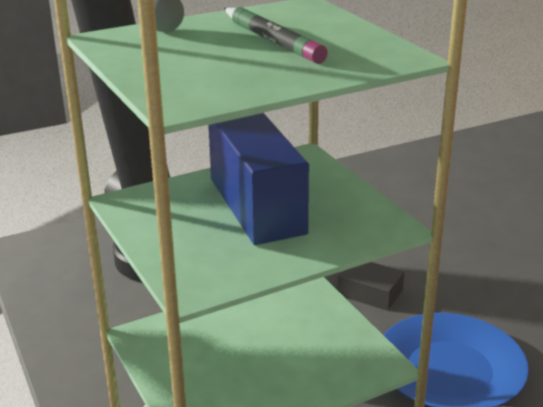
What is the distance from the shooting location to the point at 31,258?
4.221ft

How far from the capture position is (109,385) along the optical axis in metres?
0.907

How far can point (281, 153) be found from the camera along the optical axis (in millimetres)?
715

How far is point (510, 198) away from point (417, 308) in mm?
367

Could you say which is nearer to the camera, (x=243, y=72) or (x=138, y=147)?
(x=243, y=72)

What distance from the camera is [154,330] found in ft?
2.868

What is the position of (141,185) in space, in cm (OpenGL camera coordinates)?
(-12.5, 1.7, -81.7)

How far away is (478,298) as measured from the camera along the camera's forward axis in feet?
3.896

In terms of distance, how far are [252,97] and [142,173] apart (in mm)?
580

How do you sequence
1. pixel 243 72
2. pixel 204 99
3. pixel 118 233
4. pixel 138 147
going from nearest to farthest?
pixel 204 99, pixel 243 72, pixel 118 233, pixel 138 147

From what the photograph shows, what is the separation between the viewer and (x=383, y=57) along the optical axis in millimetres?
669

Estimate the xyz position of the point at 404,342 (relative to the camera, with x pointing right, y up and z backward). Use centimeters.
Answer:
(17.2, -17.9, -108.9)

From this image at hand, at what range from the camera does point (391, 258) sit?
50.22 inches

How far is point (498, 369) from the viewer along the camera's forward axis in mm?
1048

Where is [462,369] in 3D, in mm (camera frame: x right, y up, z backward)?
(237, -207, -1052)

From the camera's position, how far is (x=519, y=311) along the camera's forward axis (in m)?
1.160

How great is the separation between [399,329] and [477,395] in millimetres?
138

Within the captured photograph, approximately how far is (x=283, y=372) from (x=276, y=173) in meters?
0.224

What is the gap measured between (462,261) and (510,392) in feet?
0.997

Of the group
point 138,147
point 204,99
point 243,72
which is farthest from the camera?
point 138,147

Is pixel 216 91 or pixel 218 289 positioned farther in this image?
pixel 218 289

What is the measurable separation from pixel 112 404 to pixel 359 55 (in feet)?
1.576

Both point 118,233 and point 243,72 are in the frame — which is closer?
point 243,72
